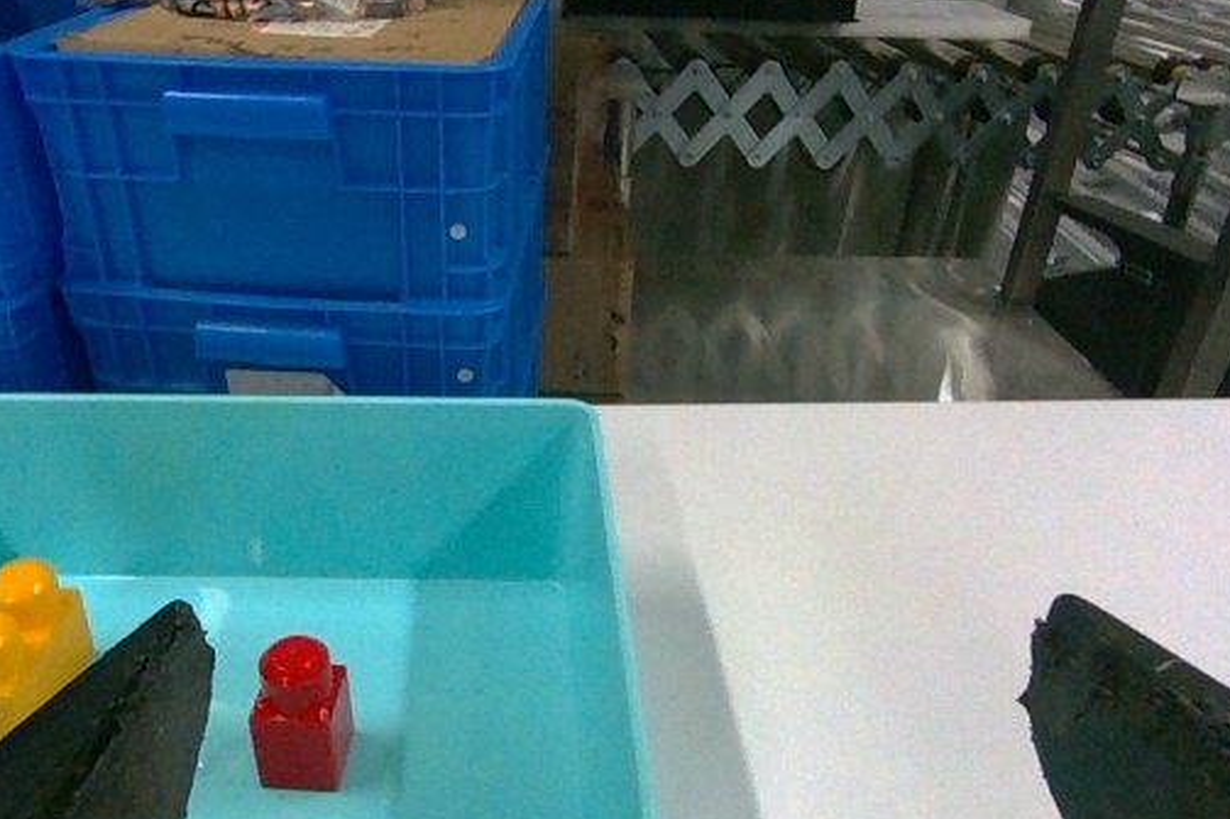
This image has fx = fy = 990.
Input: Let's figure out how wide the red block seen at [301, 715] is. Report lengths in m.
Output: I'd estimate 0.037 meters.
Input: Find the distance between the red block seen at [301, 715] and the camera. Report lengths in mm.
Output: I'd estimate 357 millimeters.
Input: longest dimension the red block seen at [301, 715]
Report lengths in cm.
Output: I make the red block seen at [301, 715] about 6.0 centimeters.
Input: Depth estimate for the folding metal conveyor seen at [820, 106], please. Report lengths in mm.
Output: Maybe 1503 millimeters.
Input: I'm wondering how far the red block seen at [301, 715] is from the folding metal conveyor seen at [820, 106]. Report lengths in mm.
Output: I'd say 1381 millimeters.
